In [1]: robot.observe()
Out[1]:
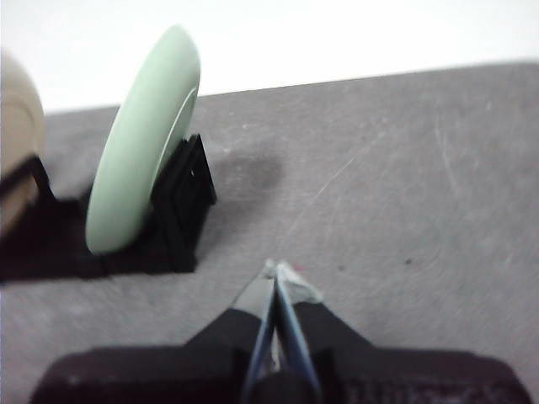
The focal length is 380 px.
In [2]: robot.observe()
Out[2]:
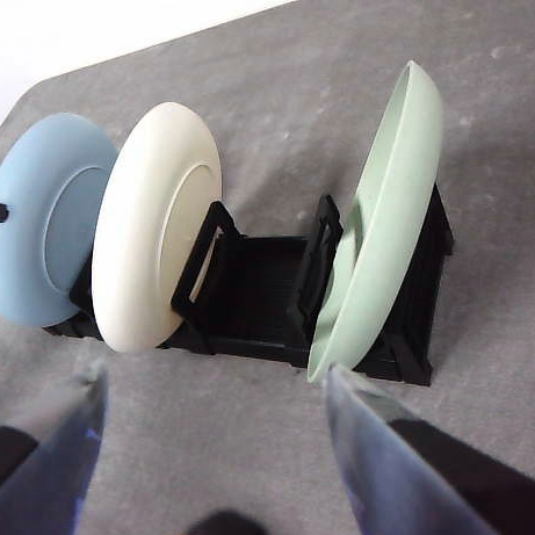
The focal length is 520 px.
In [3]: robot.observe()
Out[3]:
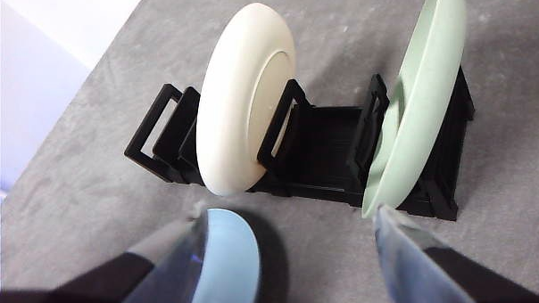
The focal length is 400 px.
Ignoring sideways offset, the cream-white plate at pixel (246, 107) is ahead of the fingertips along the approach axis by 0.220 m.
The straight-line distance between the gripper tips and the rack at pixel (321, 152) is 0.330 m.
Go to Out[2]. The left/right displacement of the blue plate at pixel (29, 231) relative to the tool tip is 0.151 m to the left.
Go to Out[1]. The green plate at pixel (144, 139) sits 0.157 m from the gripper's fingertips.
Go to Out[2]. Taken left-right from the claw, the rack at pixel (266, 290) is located 0.043 m to the right.
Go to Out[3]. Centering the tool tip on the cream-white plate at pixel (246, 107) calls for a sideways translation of 0.040 m to the left.
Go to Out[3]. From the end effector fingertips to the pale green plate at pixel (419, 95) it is 0.138 m.
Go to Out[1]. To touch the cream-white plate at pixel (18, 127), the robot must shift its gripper 0.242 m to the left, 0.008 m up and 0.245 m forward.
